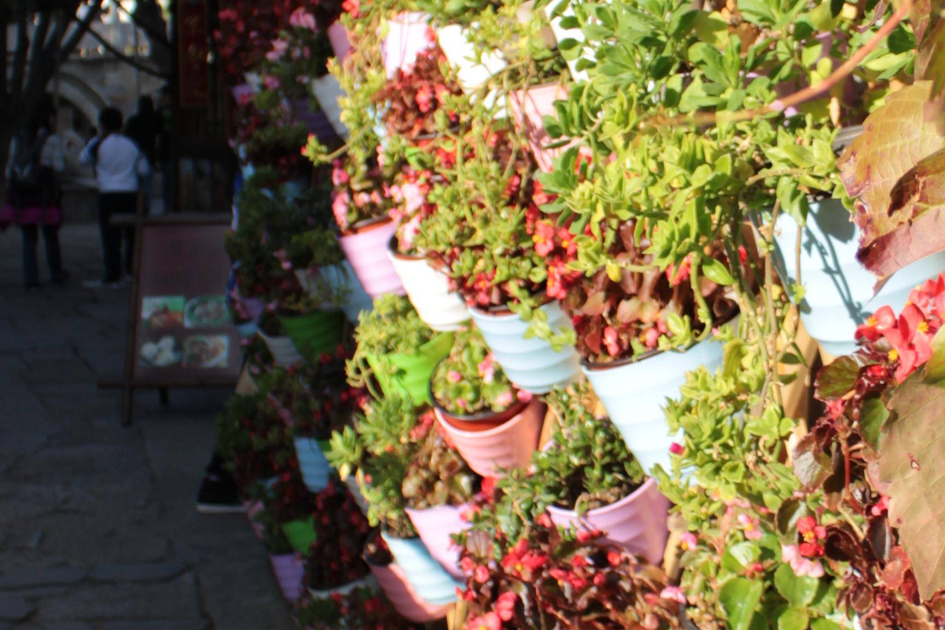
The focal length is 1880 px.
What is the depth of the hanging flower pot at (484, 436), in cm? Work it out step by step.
Opposite edges: (441, 430), (544, 411)
True size ≈ 17.1 cm
Apparent size = √((544 - 441)² + (430 - 411)²) = 105 px
Depth = focal length · true size / apparent size = 1880 · 17.1 / 105 = 306.2 cm
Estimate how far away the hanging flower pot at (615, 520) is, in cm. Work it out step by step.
Opposite edges: (552, 508), (663, 557)
True size ≈ 16.5 cm
Apparent size = √((663 - 552)² + (557 - 508)²) = 121 px
Depth = focal length · true size / apparent size = 1880 · 16.5 / 121 = 256.4 cm
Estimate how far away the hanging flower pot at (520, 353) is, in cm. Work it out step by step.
Opposite edges: (503, 311), (542, 394)
True size ≈ 12.9 cm
Apparent size = √((542 - 503)² + (394 - 311)²) = 92 px
Depth = focal length · true size / apparent size = 1880 · 12.9 / 92 = 263.6 cm
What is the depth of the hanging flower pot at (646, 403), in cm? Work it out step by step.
Opposite edges: (591, 385), (724, 350)
True size ≈ 15.2 cm
Apparent size = √((724 - 591)² + (385 - 350)²) = 138 px
Depth = focal length · true size / apparent size = 1880 · 15.2 / 138 = 207.1 cm
